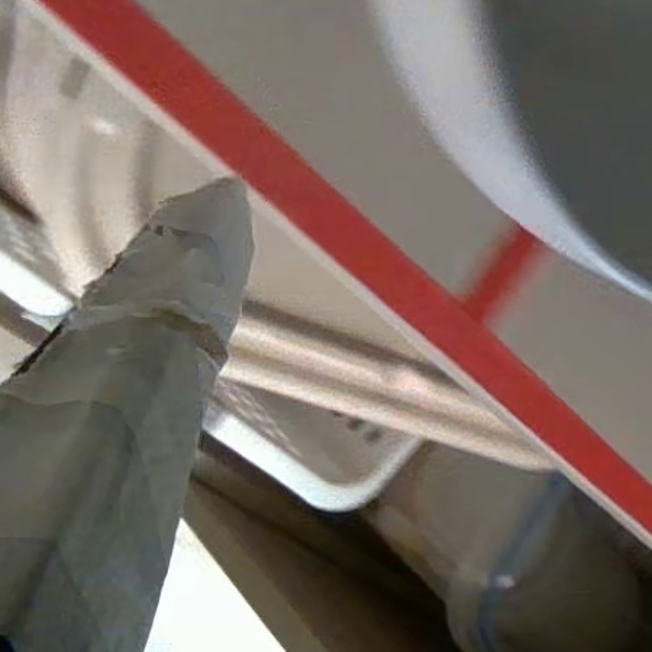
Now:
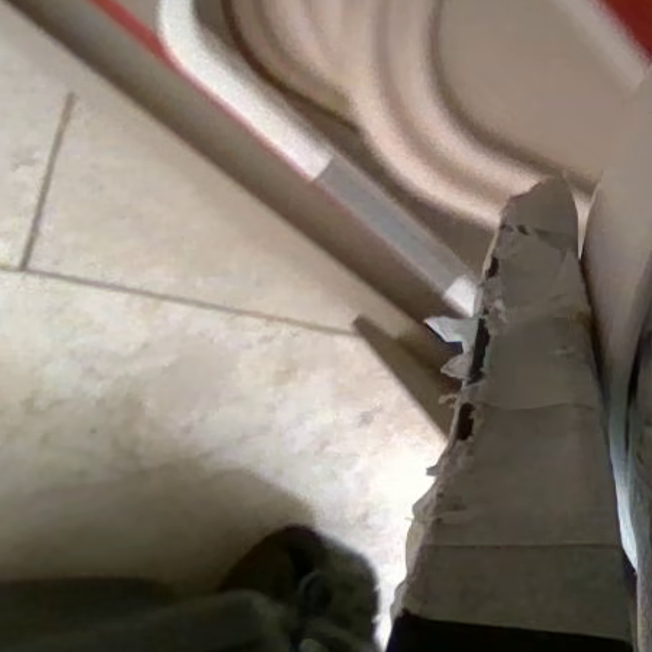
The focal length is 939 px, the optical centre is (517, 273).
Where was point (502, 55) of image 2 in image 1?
hidden
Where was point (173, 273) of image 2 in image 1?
out of view
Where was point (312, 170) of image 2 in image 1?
[50, 312]
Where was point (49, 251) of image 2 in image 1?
out of view
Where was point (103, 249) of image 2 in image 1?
out of view
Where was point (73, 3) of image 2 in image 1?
out of view
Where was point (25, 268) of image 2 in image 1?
out of view
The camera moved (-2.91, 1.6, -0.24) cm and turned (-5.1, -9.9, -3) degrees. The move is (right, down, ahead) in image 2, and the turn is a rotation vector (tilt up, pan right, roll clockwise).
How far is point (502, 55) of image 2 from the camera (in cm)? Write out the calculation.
Match in image 1: hidden, so can't triangulate
Estimated depth ≈ 25.8 cm
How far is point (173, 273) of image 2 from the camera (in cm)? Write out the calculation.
Match in image 1: out of view, so can't triangulate
Estimated depth ≈ 63.4 cm
